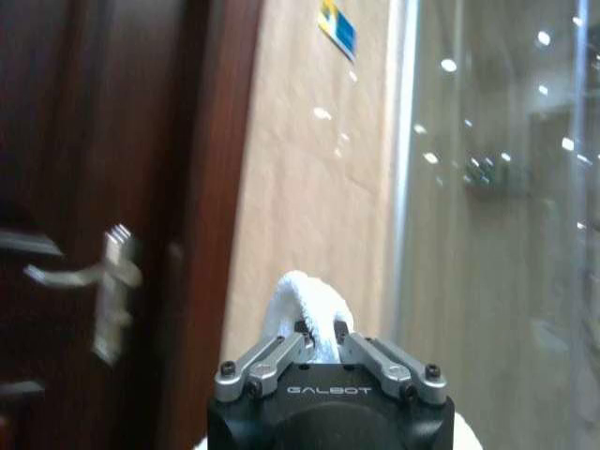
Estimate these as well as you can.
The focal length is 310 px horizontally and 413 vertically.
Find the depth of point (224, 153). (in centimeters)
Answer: The depth is 46.0 centimeters.
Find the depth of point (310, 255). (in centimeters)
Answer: The depth is 60.0 centimeters.
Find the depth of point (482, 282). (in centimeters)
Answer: The depth is 72.5 centimeters.
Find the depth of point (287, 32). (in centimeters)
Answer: The depth is 56.5 centimeters.
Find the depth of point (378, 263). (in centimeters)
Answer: The depth is 77.7 centimeters.
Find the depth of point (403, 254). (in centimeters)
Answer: The depth is 81.6 centimeters.
